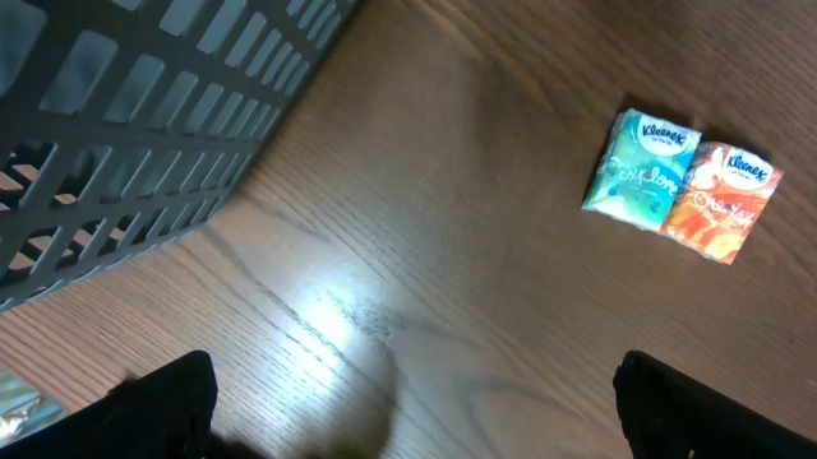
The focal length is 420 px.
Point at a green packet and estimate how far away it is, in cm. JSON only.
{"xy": [636, 185], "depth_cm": 28.4}
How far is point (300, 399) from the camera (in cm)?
34.6
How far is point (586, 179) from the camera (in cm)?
31.5
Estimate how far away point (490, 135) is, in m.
0.316
